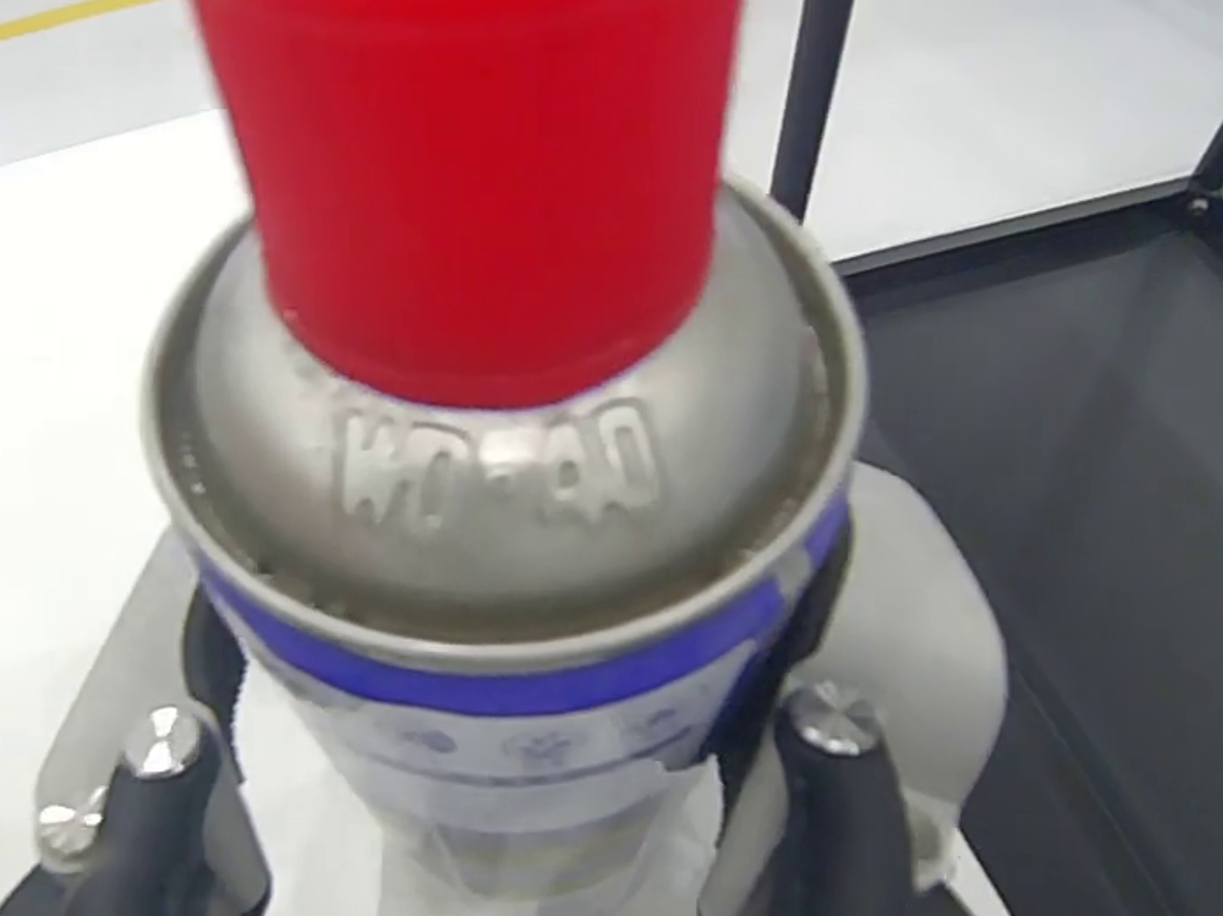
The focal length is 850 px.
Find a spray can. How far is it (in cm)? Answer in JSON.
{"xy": [510, 407], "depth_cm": 6.6}
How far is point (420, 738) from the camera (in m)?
0.081
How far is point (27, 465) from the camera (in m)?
0.274
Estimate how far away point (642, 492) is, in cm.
6.8
